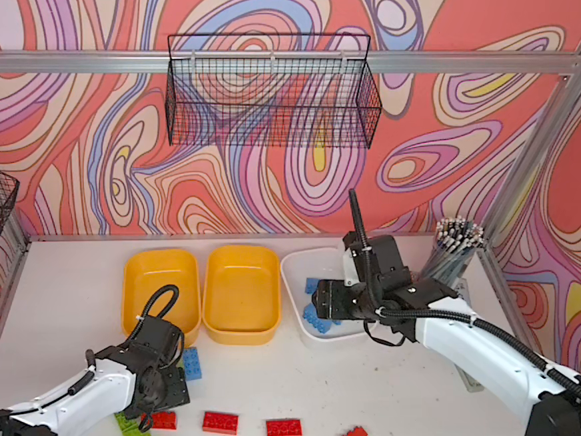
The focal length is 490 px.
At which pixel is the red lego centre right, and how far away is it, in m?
(276, 430), 0.901 m
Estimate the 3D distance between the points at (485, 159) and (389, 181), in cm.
21.7
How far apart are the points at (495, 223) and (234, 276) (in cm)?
68.1
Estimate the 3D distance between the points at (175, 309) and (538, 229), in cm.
83.9
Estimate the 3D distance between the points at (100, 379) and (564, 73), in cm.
101.9
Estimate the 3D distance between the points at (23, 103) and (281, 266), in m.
0.642
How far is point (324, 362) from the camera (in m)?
0.990
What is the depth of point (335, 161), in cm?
114.2
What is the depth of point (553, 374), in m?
0.496
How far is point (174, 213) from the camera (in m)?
1.239
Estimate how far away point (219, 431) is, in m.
0.908
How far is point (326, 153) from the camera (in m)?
1.121
